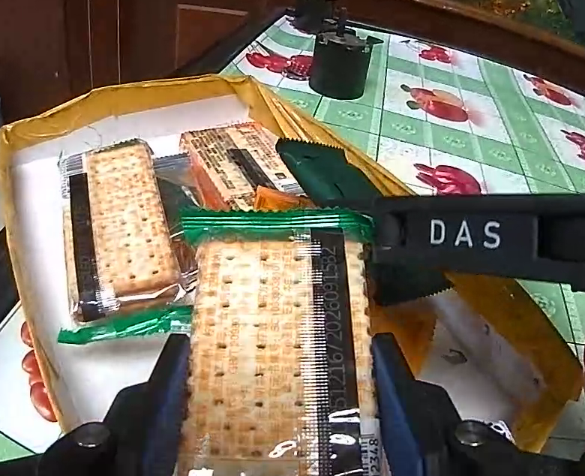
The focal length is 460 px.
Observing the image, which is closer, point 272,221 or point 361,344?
point 361,344

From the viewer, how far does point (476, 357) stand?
0.707 ft

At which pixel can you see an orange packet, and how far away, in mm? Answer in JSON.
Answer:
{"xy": [234, 163], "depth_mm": 273}

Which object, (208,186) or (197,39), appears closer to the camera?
(208,186)

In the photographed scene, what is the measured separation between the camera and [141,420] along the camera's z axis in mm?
82

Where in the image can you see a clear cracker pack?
[279,381]

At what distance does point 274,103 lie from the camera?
308 mm

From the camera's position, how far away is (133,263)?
17.8cm

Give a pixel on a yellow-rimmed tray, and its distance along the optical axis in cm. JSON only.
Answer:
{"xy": [16, 140], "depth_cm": 24.1}

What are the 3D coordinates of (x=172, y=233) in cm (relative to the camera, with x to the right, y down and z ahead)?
(-5.6, -0.2, 21.0)

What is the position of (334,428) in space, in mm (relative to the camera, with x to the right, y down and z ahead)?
(10, 43, 99)

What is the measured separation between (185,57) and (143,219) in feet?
4.43

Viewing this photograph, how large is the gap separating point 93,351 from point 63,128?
0.15 meters

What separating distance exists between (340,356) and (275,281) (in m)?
0.03

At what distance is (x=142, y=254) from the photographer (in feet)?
0.59

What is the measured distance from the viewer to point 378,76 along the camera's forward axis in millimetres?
509

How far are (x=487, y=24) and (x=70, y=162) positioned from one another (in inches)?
51.48

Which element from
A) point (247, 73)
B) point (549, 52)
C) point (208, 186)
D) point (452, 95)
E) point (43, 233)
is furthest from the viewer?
point (549, 52)

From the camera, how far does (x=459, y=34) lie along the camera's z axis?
47.01 inches

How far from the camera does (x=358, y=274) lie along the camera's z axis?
12.7 cm
